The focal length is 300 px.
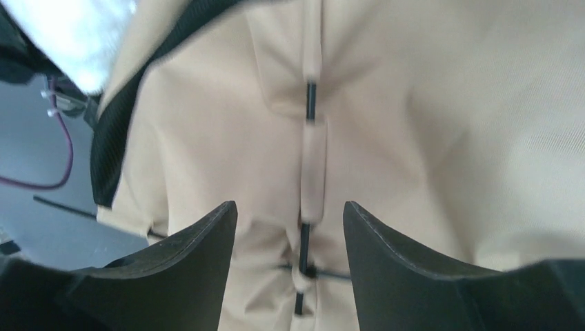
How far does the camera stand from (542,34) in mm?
160

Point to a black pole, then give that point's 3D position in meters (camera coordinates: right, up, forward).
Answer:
(312, 102), at (0.013, 0.042, 0.188)

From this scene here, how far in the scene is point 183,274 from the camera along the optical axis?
75 millimetres

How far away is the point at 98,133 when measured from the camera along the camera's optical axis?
0.29m

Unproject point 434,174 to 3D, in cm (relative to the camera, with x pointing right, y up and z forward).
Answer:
(10.7, -0.4, 22.5)

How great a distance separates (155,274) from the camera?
6.1 cm

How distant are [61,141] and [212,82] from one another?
14.79 inches

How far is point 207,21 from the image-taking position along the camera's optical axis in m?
0.23

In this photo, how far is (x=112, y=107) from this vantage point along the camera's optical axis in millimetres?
270

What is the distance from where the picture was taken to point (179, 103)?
0.24 m

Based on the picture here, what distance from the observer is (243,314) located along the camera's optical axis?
0.26 m

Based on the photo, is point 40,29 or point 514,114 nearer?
point 514,114

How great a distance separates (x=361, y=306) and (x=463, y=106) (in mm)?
153

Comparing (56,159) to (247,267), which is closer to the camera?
(247,267)

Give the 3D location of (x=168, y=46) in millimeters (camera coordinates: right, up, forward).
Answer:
(-100, 99, 239)

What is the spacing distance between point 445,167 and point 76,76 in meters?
0.39

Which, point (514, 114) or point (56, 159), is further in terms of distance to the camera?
point (56, 159)

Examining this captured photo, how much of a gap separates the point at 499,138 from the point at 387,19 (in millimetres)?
104
